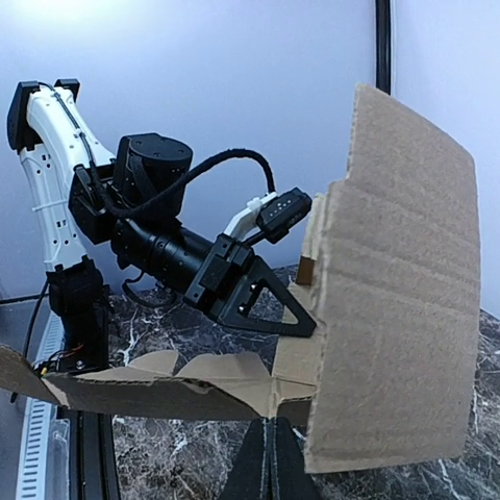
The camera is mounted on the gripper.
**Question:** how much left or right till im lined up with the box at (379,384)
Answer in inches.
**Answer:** right 0.8

